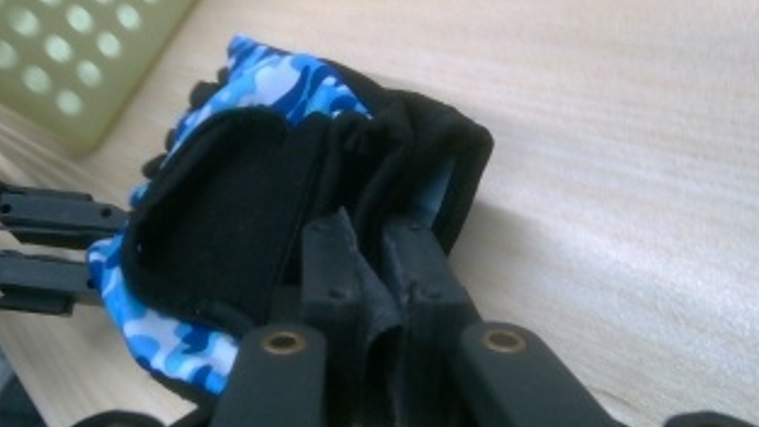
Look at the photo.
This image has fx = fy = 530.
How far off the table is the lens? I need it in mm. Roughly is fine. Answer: The camera is at 115 mm.
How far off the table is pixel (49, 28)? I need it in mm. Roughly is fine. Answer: It's 46 mm up.
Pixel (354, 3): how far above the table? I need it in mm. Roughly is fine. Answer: It's 0 mm up.
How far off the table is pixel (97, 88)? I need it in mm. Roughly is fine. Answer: It's 17 mm up.
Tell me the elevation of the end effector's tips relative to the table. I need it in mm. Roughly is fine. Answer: The tips are 24 mm up.
